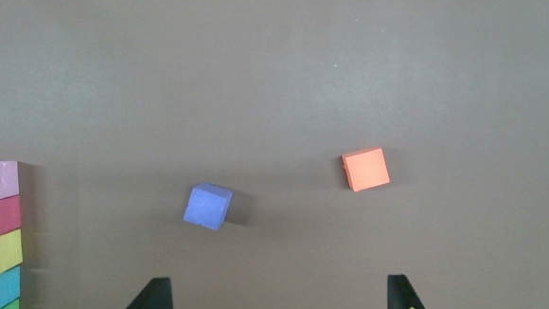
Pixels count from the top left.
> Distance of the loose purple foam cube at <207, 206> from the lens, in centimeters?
~61.1 cm
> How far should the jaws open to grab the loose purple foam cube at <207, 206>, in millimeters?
~69 mm
